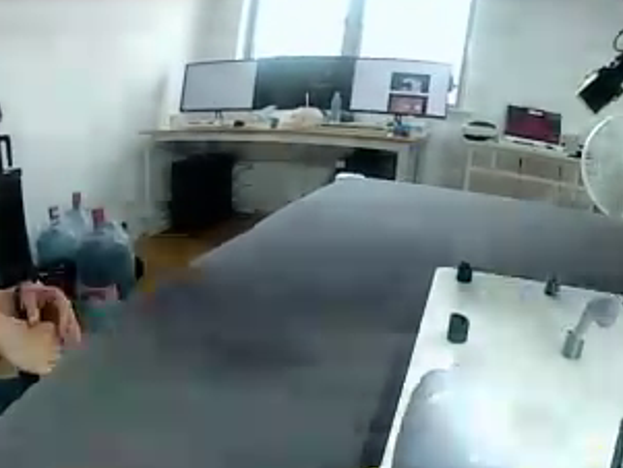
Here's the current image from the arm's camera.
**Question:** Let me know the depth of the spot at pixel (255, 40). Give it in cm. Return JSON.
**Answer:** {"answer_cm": 302.7}

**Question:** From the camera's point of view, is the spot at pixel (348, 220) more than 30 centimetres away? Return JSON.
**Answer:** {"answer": true}

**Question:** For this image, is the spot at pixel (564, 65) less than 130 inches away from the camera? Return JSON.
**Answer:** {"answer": true}

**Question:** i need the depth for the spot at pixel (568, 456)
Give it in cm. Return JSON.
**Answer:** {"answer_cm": 11.8}

